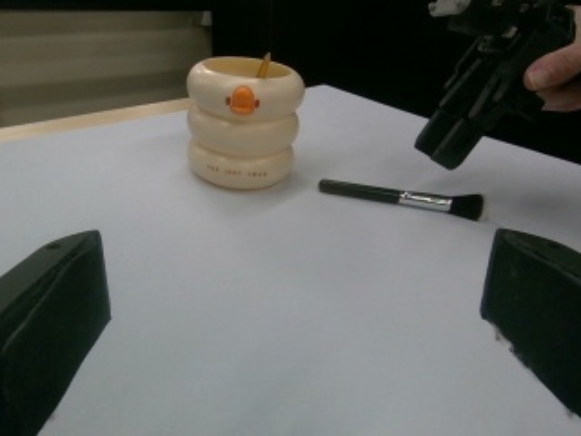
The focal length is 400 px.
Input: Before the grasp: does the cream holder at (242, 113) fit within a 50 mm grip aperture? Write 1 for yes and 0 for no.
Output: 0
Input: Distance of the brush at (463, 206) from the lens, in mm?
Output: 349
